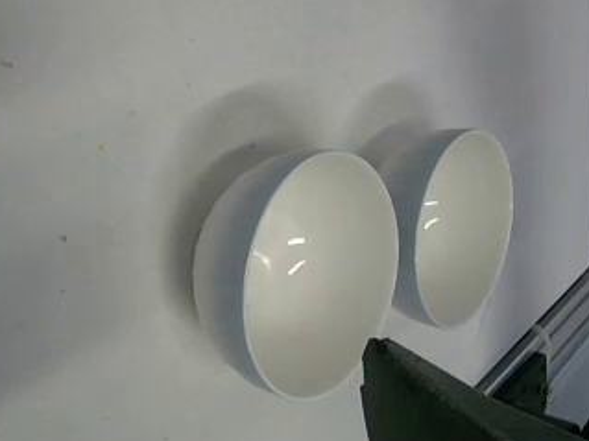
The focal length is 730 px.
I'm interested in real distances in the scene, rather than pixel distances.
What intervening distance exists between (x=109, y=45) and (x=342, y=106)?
0.562 ft

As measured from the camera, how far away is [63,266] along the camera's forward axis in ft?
0.981

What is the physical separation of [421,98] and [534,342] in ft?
1.062

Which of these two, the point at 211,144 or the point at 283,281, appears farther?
the point at 283,281

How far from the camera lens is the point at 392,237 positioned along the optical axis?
38.3cm

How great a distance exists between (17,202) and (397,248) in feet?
0.643

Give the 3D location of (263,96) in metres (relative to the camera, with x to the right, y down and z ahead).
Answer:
(-0.017, -0.064, 0.384)

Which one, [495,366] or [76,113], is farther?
[495,366]

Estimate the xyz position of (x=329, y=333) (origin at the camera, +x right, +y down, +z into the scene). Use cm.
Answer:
(1.8, 5.9, 38.4)

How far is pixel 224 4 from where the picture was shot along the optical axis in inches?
13.97

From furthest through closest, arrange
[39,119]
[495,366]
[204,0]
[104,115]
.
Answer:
[495,366], [204,0], [104,115], [39,119]

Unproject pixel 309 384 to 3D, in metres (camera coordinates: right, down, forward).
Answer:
(0.007, 0.080, 0.352)

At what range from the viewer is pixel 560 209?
0.727 meters

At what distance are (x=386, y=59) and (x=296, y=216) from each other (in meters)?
0.131

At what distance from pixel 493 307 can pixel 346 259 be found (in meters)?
0.299

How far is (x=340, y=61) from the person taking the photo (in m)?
0.433

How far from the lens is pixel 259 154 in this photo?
389 millimetres

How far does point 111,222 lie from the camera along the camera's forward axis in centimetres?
31.7

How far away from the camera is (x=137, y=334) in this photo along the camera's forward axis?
0.337 m

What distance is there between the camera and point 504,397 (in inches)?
26.35

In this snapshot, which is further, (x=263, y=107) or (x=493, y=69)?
(x=493, y=69)

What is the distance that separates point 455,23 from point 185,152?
0.864ft

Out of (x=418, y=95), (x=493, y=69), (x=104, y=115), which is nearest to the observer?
(x=104, y=115)
